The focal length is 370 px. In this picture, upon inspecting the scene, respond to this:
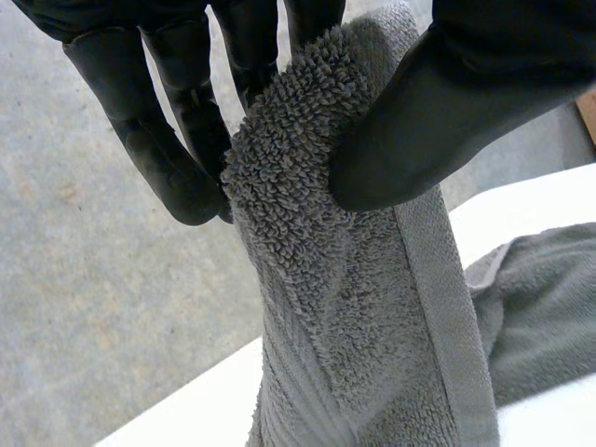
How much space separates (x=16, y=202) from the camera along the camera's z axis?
611 mm

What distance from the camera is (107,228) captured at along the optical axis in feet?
2.158

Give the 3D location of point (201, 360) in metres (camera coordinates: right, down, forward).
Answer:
(-0.185, 0.255, 0.691)

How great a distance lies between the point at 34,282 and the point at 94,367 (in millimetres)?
175

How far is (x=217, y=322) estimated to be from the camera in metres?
0.711

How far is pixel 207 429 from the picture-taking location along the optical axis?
1.486 ft

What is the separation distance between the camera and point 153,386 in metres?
0.655

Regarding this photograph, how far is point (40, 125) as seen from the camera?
0.637 meters

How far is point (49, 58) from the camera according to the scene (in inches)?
25.74

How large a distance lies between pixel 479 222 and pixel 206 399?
0.604m

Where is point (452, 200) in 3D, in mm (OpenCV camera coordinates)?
(410, -69, 976)

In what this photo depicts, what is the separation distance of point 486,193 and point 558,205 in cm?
38.0

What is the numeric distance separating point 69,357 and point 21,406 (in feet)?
0.305

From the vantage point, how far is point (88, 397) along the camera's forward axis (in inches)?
24.24

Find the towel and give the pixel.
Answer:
(318, 215)
